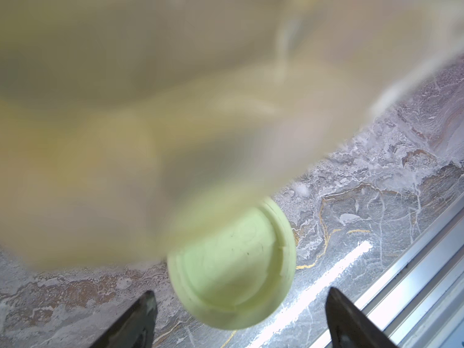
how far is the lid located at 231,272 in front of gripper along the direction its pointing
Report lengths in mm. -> 30
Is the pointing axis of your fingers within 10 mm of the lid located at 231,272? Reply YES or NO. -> NO
